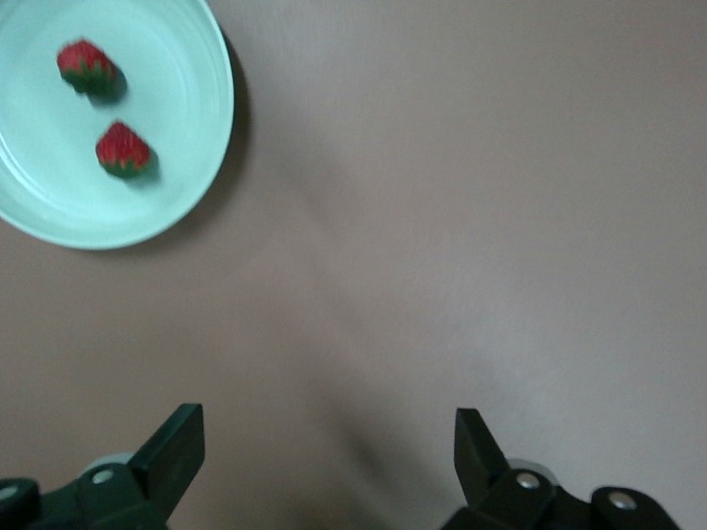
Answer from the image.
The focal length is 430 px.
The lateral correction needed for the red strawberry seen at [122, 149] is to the left.
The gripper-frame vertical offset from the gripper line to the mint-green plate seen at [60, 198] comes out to 100 millimeters up.
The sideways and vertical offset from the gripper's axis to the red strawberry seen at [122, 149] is 141 millimeters to the left and 129 millimeters up.
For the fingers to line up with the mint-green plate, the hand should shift 198 millimeters to the left.
